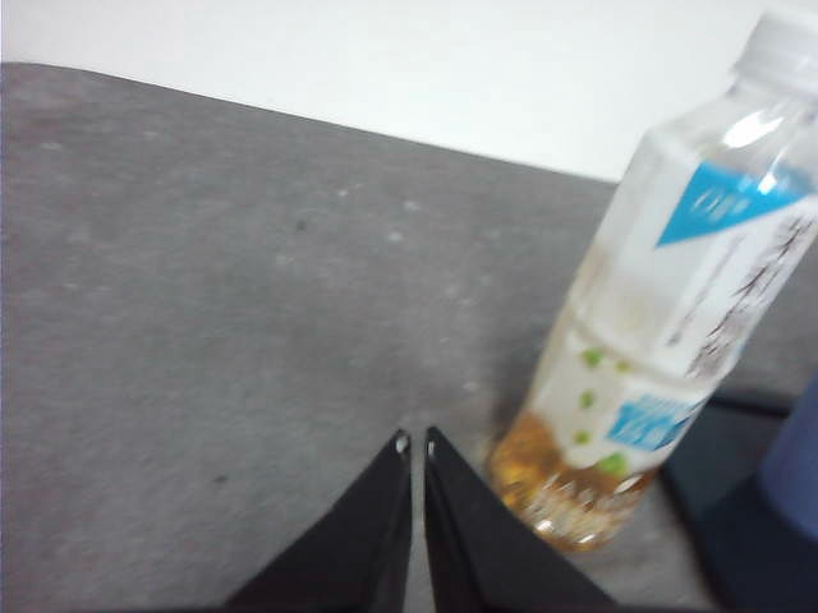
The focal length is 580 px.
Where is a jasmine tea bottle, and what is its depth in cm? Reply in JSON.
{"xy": [663, 308], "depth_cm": 19.0}
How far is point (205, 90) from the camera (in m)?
0.654
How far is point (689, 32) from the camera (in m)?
0.645
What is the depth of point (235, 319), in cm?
33.9
